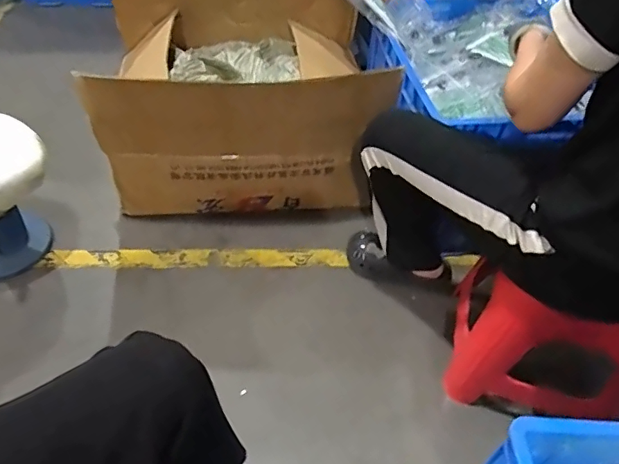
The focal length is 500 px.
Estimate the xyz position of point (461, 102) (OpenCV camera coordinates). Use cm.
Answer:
(33.2, -28.4, 111.2)

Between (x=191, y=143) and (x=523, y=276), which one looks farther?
(x=191, y=143)

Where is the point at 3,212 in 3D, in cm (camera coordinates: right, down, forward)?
(-63.7, -4.1, 99.9)

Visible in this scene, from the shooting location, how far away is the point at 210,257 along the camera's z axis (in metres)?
1.202

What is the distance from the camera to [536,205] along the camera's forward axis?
745 mm

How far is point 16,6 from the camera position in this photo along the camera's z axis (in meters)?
2.227

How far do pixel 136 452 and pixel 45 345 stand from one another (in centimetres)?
58.3

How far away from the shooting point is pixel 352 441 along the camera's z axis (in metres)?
0.939

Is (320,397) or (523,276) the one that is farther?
(320,397)

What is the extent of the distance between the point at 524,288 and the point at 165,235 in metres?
0.882

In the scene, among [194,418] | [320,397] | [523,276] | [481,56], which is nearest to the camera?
[194,418]

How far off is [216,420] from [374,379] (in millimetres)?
478

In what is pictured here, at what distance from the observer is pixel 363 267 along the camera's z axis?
117.1cm

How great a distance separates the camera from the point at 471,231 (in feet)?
3.970

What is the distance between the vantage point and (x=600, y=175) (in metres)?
0.638

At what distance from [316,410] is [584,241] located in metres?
0.556

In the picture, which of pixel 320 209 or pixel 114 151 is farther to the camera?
pixel 320 209

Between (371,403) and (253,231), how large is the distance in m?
0.551

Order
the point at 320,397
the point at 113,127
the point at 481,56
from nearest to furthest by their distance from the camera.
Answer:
the point at 320,397 → the point at 113,127 → the point at 481,56

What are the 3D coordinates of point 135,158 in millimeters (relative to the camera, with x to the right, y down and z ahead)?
(-408, -172, 1143)

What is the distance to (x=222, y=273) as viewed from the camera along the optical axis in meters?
1.163

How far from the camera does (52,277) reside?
114.5cm

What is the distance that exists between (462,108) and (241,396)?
2.518ft
